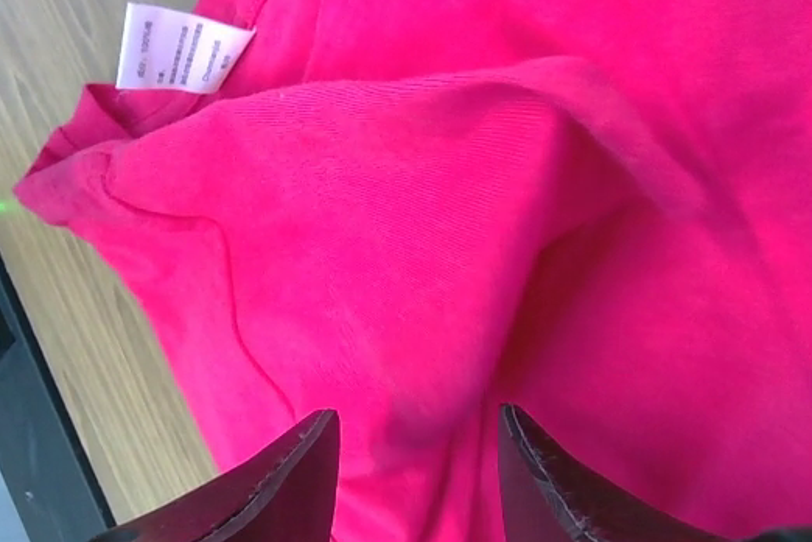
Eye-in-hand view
> Which way should a virtual pan shift the view, left or right, so that the red fabric near x=613, y=197 drifts toward the edge?
a: right
b: left
b
> If this photo were flipped left-to-right, on which side would the red fabric near x=613, y=197 appear, left or right?
a: left
b: right
a
